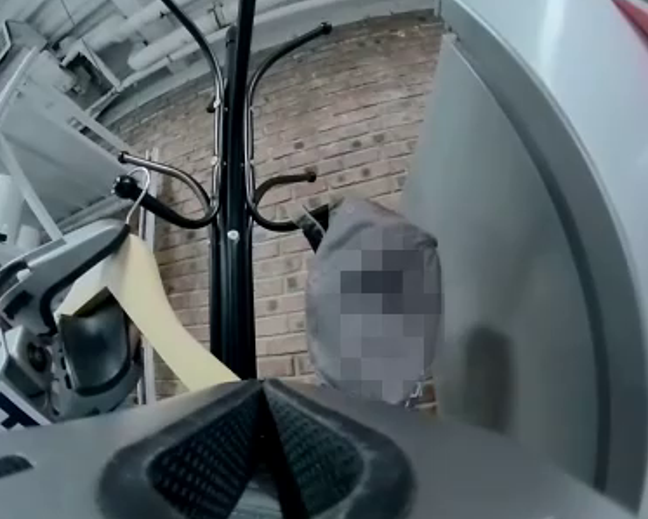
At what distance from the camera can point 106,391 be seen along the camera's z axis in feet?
0.400

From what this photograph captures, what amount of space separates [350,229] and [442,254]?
285mm

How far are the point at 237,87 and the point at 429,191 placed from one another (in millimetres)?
341

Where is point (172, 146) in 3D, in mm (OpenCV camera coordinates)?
(-651, -511, 981)

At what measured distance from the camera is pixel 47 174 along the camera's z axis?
2.015ft

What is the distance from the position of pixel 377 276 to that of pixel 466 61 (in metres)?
0.239

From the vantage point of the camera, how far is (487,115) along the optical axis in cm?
23.0

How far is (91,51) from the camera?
716 millimetres

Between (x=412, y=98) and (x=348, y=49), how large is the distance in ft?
1.294

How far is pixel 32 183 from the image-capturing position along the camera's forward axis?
0.609 meters

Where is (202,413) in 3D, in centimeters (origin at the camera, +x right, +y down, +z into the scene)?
(-3.6, 4.9, 6.9)

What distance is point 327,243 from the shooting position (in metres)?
0.224

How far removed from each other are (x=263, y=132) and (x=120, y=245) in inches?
35.50

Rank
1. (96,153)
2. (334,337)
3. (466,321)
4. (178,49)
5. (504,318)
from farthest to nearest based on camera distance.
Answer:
(178,49), (96,153), (466,321), (504,318), (334,337)

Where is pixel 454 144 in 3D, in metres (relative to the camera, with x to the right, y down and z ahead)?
(0.169, -0.142, 0.315)

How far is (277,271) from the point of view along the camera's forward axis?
30.90 inches

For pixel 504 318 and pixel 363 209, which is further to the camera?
pixel 504 318

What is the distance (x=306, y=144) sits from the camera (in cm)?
87.7

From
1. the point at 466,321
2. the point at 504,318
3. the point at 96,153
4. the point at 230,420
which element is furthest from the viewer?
the point at 96,153

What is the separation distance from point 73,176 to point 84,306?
98.0 cm

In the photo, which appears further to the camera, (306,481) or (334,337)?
(334,337)

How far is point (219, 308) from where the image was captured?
275 millimetres

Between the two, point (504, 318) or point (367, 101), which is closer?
point (504, 318)
